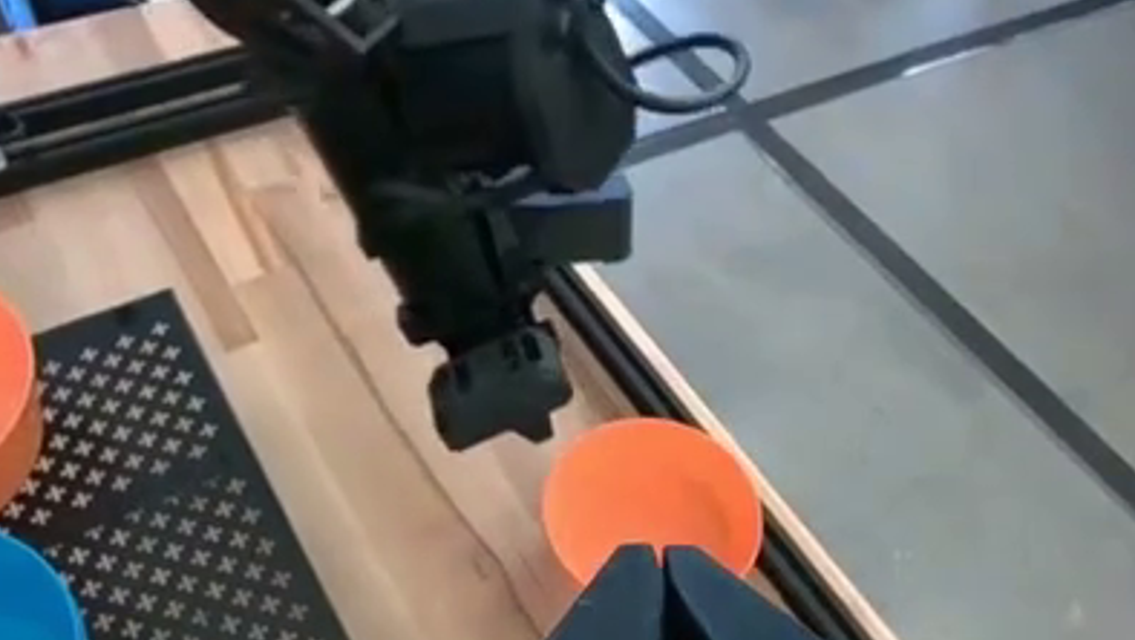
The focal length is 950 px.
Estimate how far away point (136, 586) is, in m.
0.362
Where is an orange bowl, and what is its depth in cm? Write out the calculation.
Pixel: (655, 503)
Endpoints: (541, 507), (757, 491)
Size in the image = √((757 − 541)² + (507 − 491)²) = 217 px
True size ≈ 12.0 cm
Depth = focal length × true size ÷ size in the image = 950 × 12.0 ÷ 217 = 52.5 cm
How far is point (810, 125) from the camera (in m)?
2.173
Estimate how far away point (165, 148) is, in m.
0.696
